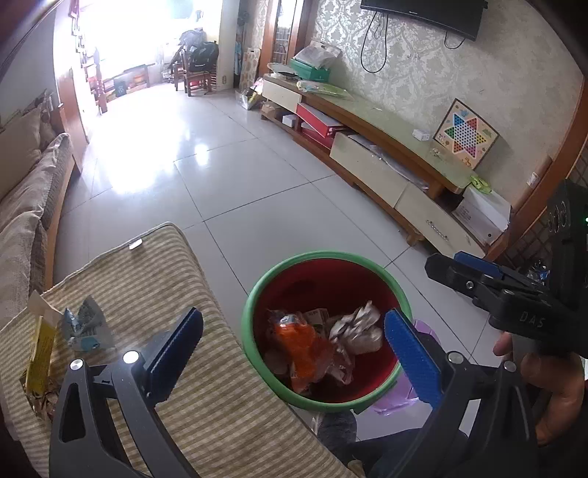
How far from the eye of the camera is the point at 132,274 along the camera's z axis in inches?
10.41

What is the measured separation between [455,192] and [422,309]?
49.5 centimetres

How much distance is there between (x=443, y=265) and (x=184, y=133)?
1.819m

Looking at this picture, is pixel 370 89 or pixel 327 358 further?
pixel 370 89

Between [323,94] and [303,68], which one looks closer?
[323,94]

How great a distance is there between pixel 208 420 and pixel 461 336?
3.362 feet

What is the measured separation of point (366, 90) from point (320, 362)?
1.566 meters

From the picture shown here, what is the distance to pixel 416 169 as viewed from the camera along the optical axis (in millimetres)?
831

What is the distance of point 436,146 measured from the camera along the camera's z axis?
35.66 inches

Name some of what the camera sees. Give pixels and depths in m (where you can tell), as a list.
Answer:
- orange wrapper (305, 342): 0.287 m
- yellow packet (41, 343)
- striped cushion (158, 280): 0.266 m
- long TV cabinet (386, 146): 0.901 m
- crumpled paper ball (357, 333): 0.310 m
- blue-grey wrapper (85, 325)

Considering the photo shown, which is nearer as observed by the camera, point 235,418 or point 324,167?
point 235,418

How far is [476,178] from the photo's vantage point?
2.467ft

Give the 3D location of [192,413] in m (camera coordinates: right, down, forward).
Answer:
(-0.111, 0.181, 0.178)

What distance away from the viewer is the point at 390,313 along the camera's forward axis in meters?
0.103

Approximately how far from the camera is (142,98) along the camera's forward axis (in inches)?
82.55

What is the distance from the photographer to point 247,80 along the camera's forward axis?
6.774 ft

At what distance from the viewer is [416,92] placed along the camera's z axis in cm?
92.4

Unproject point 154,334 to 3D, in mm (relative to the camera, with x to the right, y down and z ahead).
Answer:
(-171, 106, 222)
